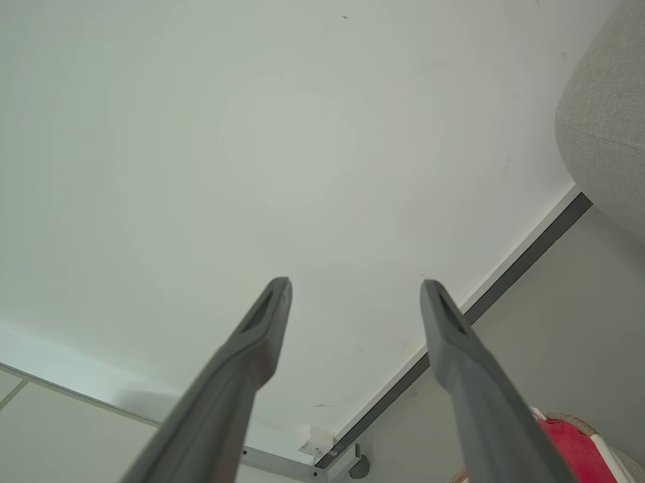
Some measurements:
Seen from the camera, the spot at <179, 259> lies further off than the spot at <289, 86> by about 7.4 inches.
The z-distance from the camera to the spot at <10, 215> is 30.0 inches.
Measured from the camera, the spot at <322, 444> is 39.3 inches away.
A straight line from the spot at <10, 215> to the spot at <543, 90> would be 43.0 inches long.
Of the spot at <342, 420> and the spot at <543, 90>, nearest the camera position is the spot at <543, 90>.
